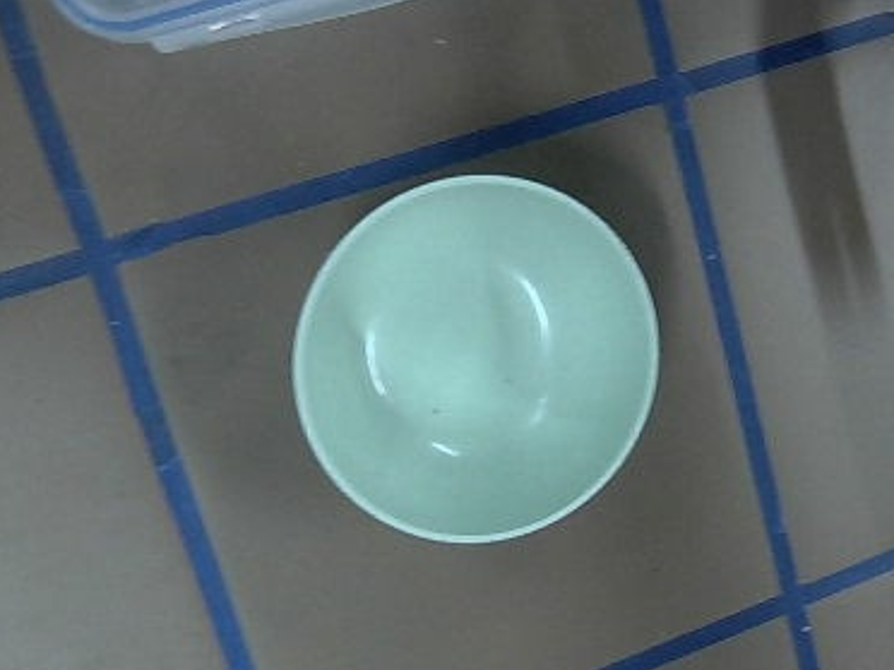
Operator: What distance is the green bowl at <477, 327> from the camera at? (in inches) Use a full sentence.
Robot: The estimated depth of the green bowl at <477, 327> from the camera is 17.8 inches.
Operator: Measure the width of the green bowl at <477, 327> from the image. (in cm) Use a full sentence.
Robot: The green bowl at <477, 327> is roughly 13.5 centimetres across.
